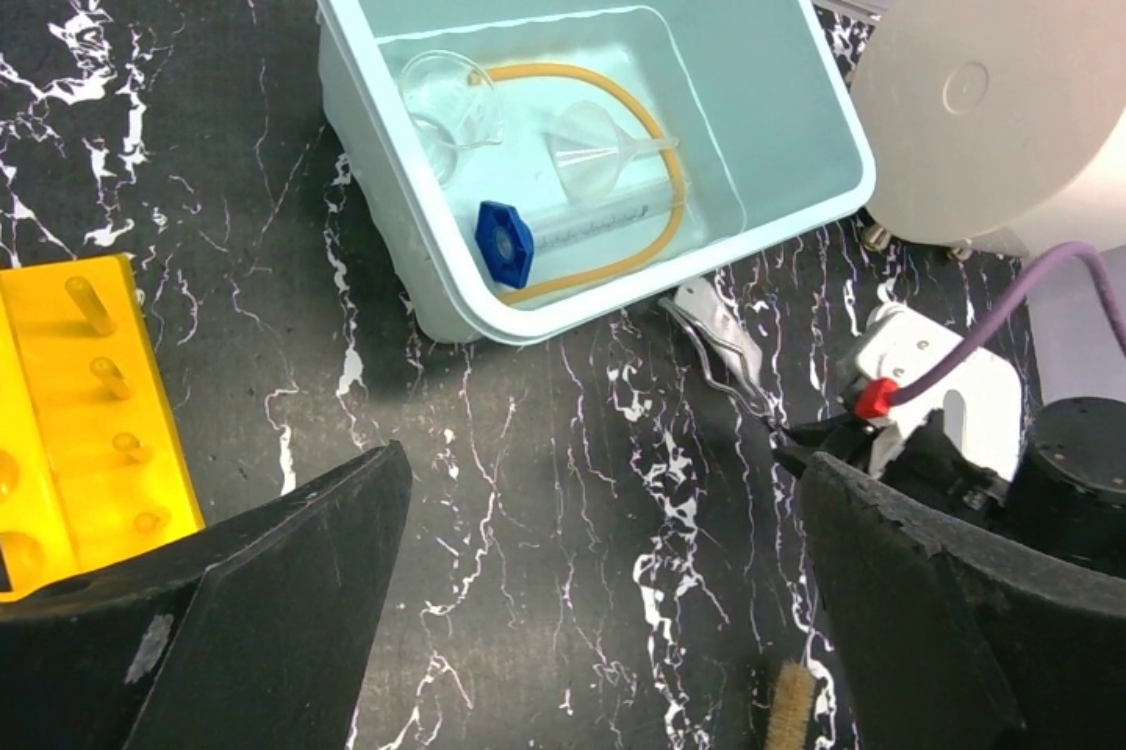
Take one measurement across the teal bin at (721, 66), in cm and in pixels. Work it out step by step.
Real size ≈ 31.0 cm
Edge pixels: (352, 172), (873, 172)
Size in the image = 873 - 352 = 521 px
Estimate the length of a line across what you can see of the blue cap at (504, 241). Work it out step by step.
Real size ≈ 5.0 cm
Edge pixels: (504, 205), (504, 283)
Size in the image = 283 - 205 = 78 px
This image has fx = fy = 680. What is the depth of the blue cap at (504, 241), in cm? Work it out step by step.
Distance from the camera = focal length × real size / size in the image = 680 × 5.0 / 78 = 43.6 cm
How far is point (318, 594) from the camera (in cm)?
10.5
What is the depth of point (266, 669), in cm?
9.0
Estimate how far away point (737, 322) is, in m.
0.534
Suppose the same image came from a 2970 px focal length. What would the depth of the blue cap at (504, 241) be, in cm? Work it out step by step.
Distance from the camera = focal length × real size / size in the image = 2970 × 5.0 / 78 = 190.4 cm
